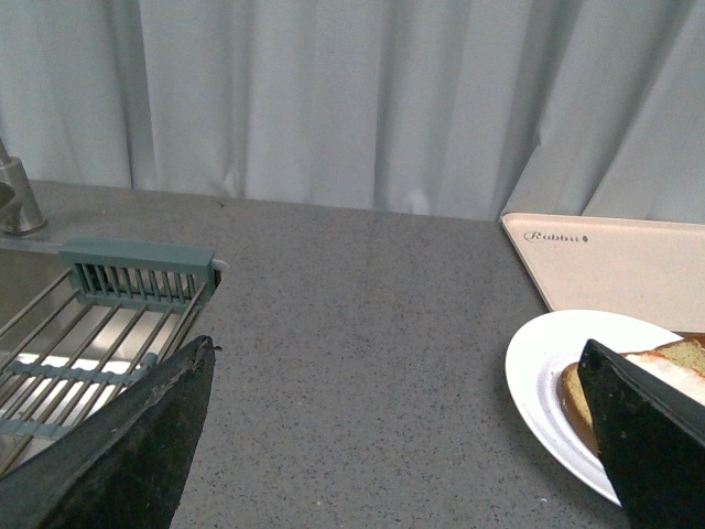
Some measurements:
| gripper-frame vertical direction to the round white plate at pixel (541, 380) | down |
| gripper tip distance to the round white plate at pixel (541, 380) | 348 millimetres |
